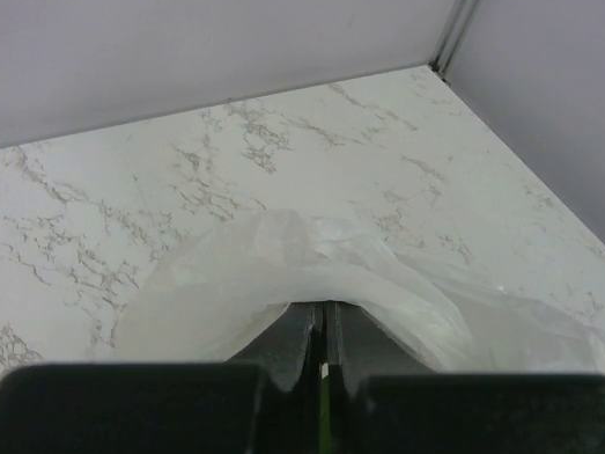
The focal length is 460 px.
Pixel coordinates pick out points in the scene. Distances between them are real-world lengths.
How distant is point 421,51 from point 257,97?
325mm

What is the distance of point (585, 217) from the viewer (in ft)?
2.085

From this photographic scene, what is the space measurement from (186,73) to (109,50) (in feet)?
0.323

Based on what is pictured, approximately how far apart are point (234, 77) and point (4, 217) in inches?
12.80

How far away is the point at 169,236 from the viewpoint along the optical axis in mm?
489

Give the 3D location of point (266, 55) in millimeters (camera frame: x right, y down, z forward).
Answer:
(-49, -235, 624)

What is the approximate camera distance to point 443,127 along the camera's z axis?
678mm

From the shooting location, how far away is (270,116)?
62.8 cm

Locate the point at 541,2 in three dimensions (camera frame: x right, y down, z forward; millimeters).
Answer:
(343, -321, 624)

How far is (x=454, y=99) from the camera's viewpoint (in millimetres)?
728

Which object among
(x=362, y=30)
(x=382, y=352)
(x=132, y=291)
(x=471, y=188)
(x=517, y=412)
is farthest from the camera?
(x=362, y=30)

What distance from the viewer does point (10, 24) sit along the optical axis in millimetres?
451

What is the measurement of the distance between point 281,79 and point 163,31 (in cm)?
18.9

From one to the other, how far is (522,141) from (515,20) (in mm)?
185

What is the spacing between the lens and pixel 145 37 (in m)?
0.524

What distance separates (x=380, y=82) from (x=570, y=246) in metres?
0.374

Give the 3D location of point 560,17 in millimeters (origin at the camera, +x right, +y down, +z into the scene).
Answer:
(360, -292, 607)

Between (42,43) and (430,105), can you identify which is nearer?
(42,43)

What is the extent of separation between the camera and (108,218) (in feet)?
1.608

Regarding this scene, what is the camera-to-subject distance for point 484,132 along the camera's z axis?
687 millimetres

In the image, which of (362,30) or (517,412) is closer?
(517,412)

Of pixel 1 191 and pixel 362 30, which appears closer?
pixel 1 191

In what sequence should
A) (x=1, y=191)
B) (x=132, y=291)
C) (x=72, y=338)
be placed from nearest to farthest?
(x=72, y=338), (x=132, y=291), (x=1, y=191)
